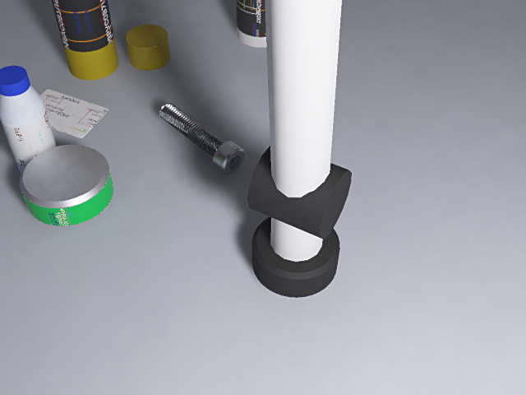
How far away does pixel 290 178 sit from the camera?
48.8cm

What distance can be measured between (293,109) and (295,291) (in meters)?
0.197

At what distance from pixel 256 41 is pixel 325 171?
0.386 m

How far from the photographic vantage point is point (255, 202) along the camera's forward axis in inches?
20.59

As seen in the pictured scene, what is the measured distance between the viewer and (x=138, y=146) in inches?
28.00

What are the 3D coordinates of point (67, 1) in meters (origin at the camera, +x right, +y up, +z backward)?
(-0.210, 0.211, -0.710)

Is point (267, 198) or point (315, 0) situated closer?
point (315, 0)

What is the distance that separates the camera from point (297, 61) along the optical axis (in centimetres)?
39.9

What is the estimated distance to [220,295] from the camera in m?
0.582

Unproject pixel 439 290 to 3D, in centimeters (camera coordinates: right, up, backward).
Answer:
(15.7, -8.3, -58.8)

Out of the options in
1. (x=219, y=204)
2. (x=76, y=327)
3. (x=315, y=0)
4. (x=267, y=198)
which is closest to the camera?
(x=315, y=0)

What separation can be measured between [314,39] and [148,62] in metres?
0.444

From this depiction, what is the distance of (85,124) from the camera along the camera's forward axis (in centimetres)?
73.2

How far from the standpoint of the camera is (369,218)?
0.645 meters

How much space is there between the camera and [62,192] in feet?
2.020

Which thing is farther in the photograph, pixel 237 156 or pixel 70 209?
pixel 237 156

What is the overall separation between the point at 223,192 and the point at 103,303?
16.6cm
